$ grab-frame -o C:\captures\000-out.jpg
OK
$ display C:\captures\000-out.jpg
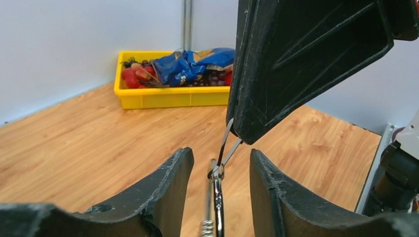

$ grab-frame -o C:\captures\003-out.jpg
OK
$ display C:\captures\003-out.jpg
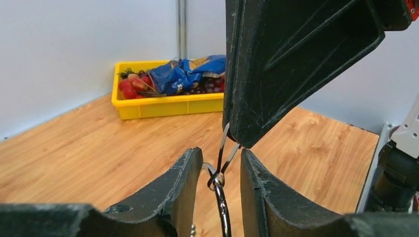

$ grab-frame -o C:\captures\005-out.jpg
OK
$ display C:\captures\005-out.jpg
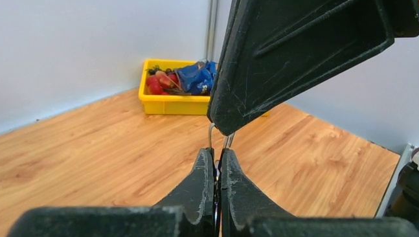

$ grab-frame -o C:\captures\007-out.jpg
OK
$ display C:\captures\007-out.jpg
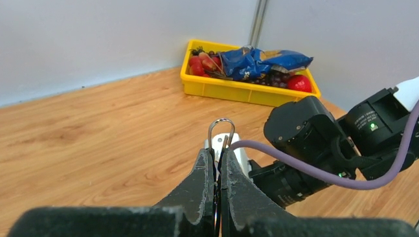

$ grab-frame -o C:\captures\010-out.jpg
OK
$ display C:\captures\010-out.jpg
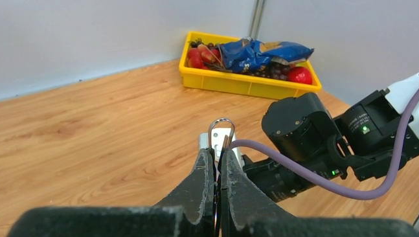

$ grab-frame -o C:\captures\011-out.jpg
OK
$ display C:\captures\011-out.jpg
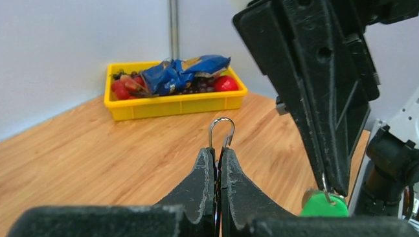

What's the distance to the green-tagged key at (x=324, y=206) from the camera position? 0.150m
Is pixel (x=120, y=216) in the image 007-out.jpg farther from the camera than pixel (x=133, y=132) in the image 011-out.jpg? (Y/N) N
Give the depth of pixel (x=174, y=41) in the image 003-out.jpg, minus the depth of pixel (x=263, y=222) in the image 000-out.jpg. 0.940m
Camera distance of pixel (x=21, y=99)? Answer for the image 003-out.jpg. 0.678m
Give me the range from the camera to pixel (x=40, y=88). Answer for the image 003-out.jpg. 0.705m
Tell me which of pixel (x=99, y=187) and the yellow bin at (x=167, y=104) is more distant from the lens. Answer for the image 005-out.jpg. the yellow bin at (x=167, y=104)
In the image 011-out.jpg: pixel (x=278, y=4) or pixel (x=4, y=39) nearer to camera pixel (x=278, y=4)
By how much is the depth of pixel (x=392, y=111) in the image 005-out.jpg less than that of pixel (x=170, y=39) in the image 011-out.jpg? 0.314m
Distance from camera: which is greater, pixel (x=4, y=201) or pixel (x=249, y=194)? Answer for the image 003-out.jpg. pixel (x=4, y=201)
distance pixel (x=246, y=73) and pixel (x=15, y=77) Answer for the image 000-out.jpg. 0.706m
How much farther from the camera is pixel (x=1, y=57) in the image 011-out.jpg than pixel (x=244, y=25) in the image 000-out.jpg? 0.502m
